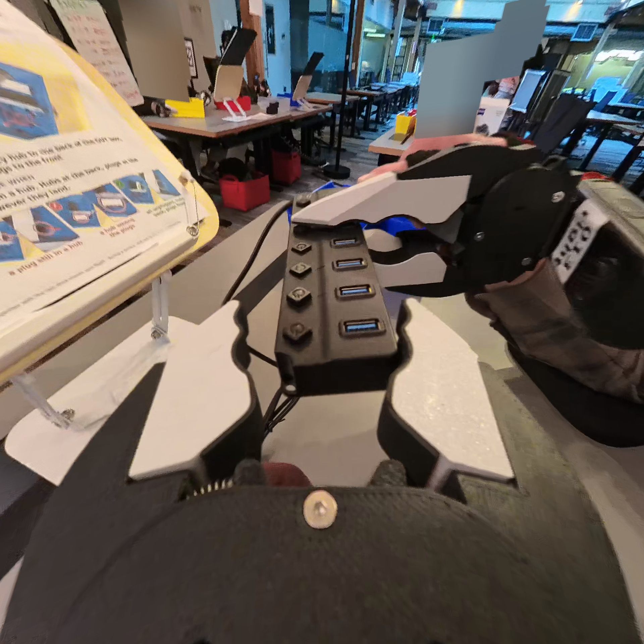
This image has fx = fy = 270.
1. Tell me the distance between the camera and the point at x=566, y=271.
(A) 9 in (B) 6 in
B
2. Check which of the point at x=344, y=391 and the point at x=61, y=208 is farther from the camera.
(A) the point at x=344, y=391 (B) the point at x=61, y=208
B
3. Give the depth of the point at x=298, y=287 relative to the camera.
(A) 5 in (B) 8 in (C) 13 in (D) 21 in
A
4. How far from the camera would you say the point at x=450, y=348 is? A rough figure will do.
4 in
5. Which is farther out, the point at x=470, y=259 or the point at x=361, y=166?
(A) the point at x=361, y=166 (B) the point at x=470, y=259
A
